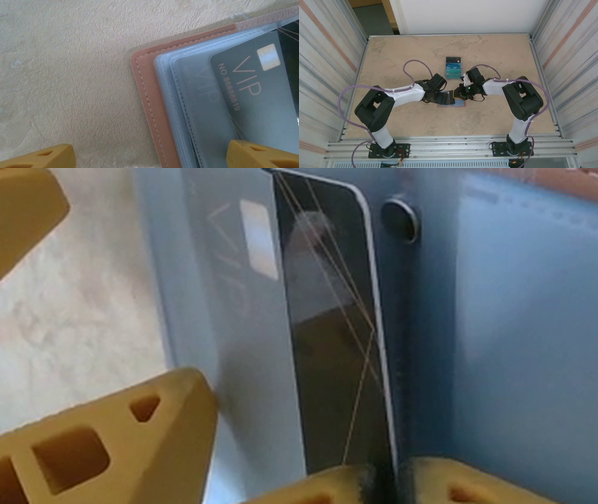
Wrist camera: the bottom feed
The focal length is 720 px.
what's the in-plane offset to the black card at (338, 332) from the tool tip's line
left 0.008m, then up 0.016m
how far in front of the tool tip is the black card at (338, 332), along the approach
0.014m
